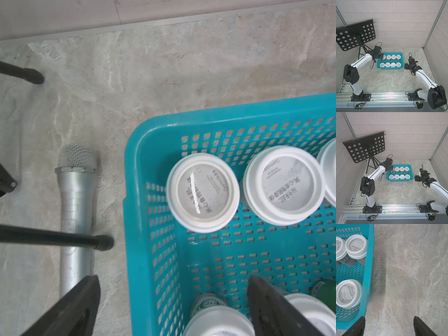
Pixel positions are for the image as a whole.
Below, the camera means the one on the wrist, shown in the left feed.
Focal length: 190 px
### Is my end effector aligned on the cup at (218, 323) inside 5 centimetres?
no

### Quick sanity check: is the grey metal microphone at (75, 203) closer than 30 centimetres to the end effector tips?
yes

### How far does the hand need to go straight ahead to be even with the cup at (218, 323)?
2.8 centimetres

